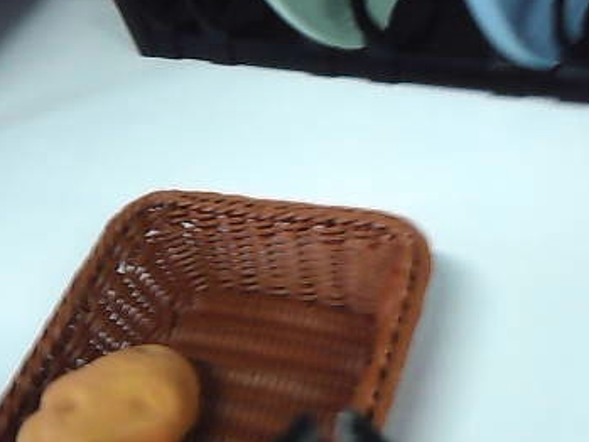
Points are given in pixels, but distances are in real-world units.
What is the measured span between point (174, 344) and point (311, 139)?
20.1 cm

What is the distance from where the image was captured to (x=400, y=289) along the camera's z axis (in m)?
0.39

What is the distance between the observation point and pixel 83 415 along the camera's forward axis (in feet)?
1.18

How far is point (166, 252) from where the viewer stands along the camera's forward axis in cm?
47.4

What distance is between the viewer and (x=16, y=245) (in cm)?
57.1

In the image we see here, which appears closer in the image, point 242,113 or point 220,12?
point 242,113

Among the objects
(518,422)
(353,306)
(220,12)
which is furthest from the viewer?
(220,12)

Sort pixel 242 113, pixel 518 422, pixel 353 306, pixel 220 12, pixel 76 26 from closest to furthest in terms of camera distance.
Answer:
1. pixel 518 422
2. pixel 353 306
3. pixel 242 113
4. pixel 220 12
5. pixel 76 26

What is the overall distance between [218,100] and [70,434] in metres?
0.35

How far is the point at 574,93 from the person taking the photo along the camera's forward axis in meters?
0.54

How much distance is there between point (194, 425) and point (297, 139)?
0.857 feet

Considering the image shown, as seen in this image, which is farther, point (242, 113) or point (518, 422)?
point (242, 113)

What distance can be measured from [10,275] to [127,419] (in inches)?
9.13

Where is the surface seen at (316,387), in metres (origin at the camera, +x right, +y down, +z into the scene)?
(0.012, 0.093, 0.417)

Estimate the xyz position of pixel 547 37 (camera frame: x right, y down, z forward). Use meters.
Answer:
(0.175, -0.126, 0.531)

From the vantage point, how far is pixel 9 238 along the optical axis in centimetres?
57.9

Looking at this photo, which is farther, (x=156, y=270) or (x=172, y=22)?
(x=172, y=22)

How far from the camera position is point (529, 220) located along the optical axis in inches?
19.02

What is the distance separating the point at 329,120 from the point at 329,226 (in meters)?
0.18

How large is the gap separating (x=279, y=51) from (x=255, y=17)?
1.84 inches

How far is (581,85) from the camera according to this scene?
0.53m

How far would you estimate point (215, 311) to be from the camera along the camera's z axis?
47.1cm

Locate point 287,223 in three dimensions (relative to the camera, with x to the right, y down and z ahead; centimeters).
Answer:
(-0.4, 0.2, 43.8)
